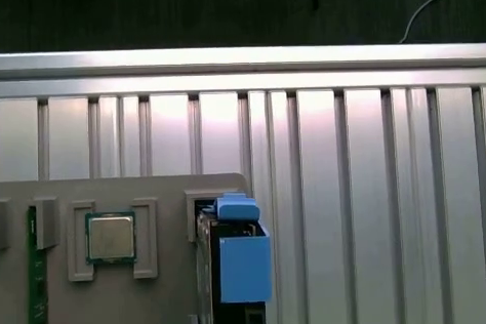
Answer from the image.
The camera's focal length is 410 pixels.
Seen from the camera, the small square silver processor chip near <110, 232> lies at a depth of 0.29 meters.
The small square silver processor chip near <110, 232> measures 0.03 meters across.
